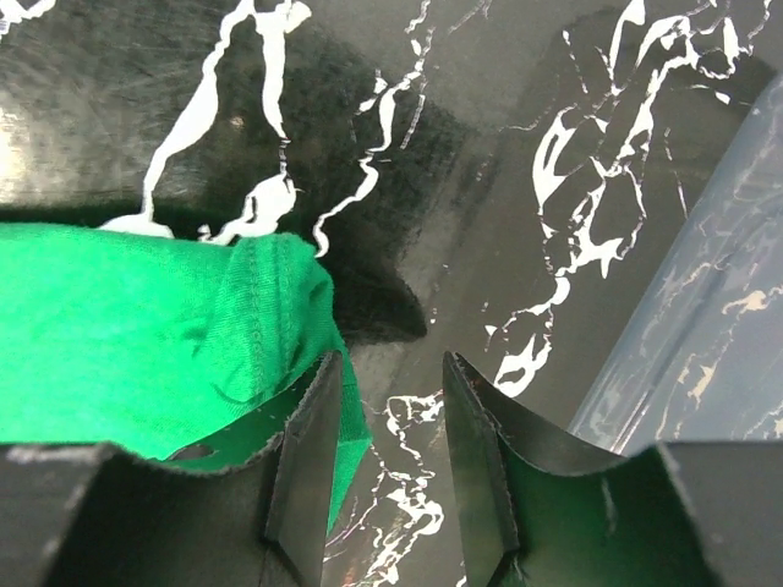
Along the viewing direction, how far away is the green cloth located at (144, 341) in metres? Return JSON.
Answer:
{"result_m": 0.127}
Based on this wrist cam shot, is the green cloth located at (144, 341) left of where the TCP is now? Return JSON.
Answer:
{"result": true}
